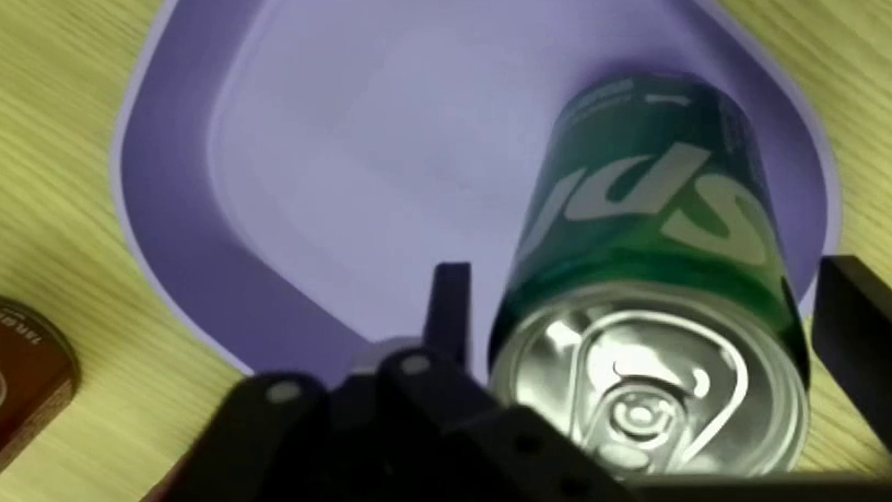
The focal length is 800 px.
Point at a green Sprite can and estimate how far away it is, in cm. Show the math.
Pixel: (648, 342)
Edge pixels: (511, 275), (785, 275)
Size in the image = 785 - 511 = 274 px
True size ≈ 4.8 cm
Distance from the camera = focal length · true size / size in the image = 800 · 4.8 / 274 = 14.0 cm
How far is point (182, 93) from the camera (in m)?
0.239
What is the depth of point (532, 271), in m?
0.141
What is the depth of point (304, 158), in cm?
25.4
